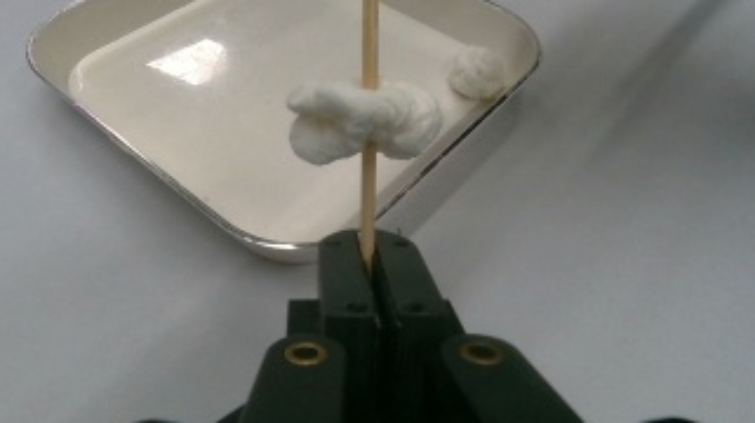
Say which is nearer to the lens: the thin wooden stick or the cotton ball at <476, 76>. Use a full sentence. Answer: Measured from the camera, the closer of the thin wooden stick and the cotton ball at <476, 76> is the thin wooden stick.
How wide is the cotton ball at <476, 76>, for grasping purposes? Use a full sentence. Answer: A grasp on the cotton ball at <476, 76> requires a jaw opening of about 20 millimeters.
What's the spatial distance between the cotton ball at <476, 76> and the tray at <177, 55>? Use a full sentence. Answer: Measured in 3D, the distance from the cotton ball at <476, 76> to the tray at <177, 55> is 119 millimeters.
